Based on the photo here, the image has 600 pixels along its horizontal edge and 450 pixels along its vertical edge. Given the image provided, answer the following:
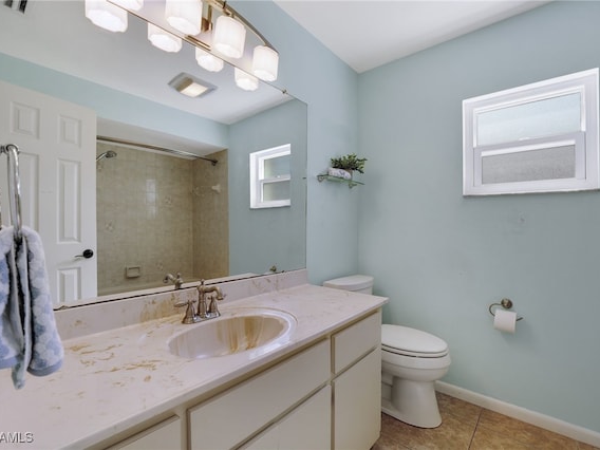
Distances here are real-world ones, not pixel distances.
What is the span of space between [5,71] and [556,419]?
287cm

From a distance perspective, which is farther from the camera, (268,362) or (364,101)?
(364,101)

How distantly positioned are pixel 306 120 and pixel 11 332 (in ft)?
5.60

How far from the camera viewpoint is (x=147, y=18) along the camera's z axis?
3.58 feet

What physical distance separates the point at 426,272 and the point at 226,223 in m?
1.44

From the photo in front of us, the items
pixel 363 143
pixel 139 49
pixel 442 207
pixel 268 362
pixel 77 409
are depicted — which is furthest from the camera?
pixel 363 143

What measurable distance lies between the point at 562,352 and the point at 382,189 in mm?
1413

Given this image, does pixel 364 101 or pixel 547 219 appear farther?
pixel 364 101

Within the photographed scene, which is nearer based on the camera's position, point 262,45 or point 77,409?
point 77,409

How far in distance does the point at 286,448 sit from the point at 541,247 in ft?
5.54

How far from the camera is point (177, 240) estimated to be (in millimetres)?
1214

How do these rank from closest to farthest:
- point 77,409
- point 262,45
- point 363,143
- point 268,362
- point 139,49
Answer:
1. point 77,409
2. point 268,362
3. point 139,49
4. point 262,45
5. point 363,143

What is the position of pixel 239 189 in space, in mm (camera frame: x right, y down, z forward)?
(-323, -188, 1447)

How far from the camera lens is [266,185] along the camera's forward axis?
1578mm

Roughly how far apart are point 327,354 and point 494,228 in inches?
53.8

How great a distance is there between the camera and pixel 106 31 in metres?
1.01

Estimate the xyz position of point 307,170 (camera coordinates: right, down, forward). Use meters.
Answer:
(0.05, -0.36, 1.81)

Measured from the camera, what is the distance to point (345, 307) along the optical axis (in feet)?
4.17

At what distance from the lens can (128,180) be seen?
1064mm

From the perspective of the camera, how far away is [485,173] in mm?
1791

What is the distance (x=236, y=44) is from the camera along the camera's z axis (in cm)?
129

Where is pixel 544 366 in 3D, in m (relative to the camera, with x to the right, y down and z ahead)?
(1.39, 0.80, 1.57)

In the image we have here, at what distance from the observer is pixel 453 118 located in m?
1.86
